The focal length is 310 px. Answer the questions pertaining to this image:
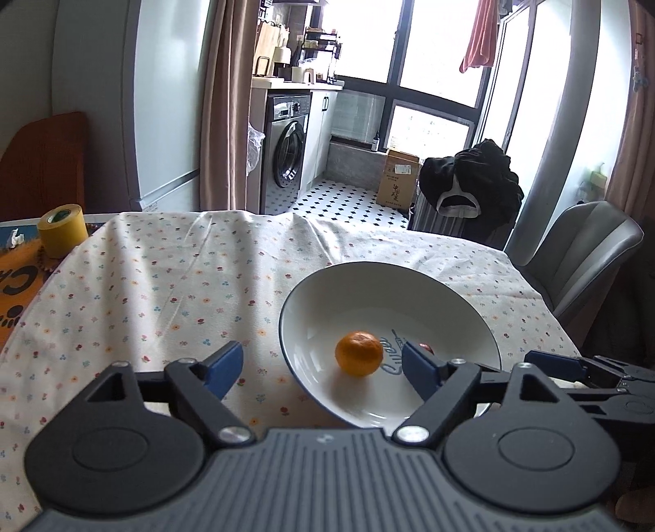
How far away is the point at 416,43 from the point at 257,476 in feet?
9.49

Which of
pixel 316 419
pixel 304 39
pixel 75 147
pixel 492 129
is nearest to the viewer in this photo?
pixel 316 419

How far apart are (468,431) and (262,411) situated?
191mm

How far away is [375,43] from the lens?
83.10 inches

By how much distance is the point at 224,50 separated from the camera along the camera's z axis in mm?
837

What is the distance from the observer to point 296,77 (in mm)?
1621

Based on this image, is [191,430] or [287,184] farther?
[287,184]

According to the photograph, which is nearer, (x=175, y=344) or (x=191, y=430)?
(x=191, y=430)

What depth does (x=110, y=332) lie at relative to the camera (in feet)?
0.79

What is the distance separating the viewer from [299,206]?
222.8 centimetres

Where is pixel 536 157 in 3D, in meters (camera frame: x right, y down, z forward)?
(1.063, -0.578, 1.164)

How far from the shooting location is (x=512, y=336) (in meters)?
0.32

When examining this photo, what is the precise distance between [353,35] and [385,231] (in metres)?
2.65

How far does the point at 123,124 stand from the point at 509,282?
1015mm

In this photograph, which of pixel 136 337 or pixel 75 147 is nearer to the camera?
pixel 136 337

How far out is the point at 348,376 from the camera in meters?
0.25

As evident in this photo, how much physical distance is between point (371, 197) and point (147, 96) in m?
2.14

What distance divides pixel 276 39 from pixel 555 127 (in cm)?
144.5

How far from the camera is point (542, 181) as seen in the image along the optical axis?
0.98 metres

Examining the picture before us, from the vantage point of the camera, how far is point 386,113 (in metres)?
2.43

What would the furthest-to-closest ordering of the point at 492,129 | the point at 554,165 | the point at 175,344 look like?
the point at 492,129
the point at 554,165
the point at 175,344

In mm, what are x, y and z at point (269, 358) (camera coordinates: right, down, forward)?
(-46, 74, 254)

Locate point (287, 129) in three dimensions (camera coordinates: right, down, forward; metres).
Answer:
(-0.203, -0.830, 1.622)
